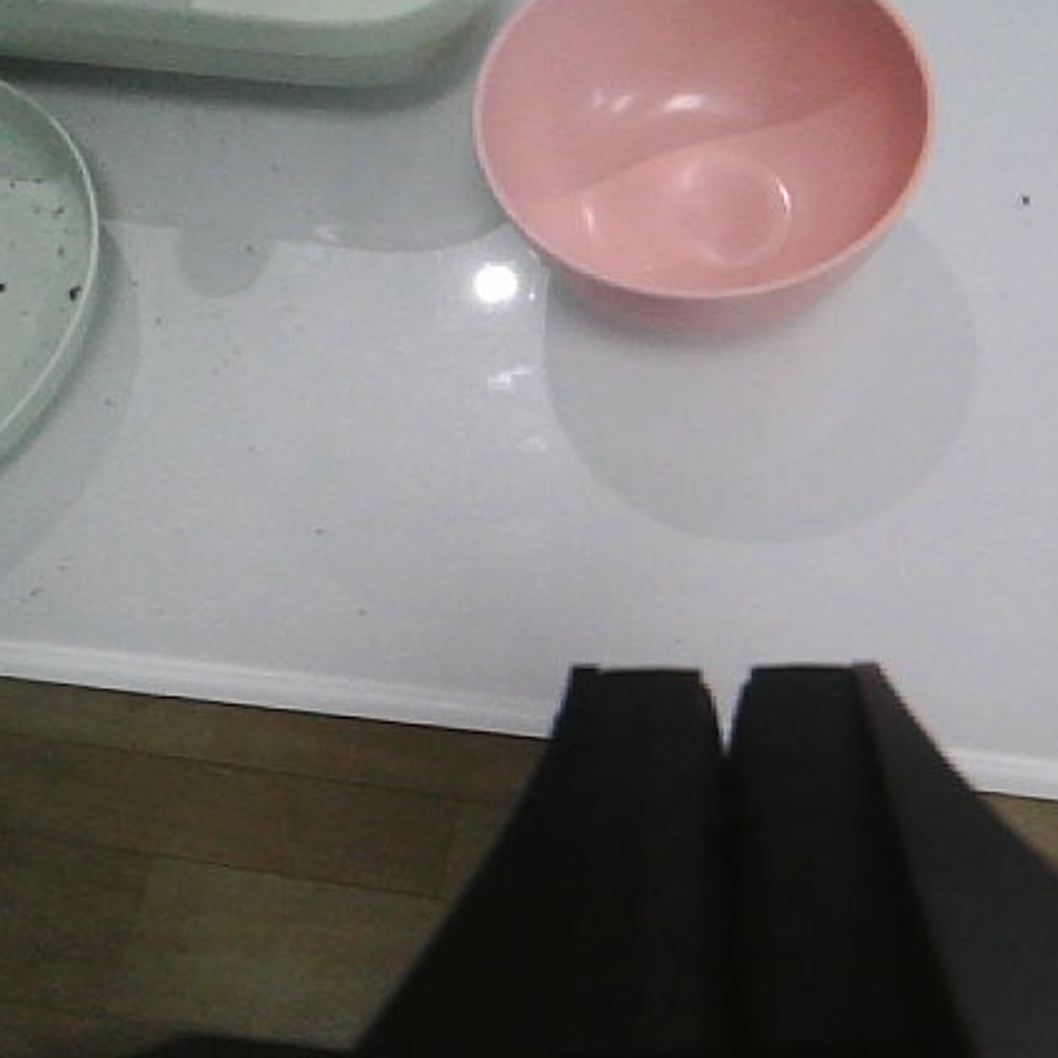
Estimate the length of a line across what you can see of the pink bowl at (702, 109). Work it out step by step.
Actual size ≈ 13.2 cm
Edge pixels: (476, 118), (928, 118)
Size in the image = 928 - 476 = 452 px
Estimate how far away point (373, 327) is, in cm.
39.7
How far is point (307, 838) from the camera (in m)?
1.105
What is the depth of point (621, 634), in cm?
35.0
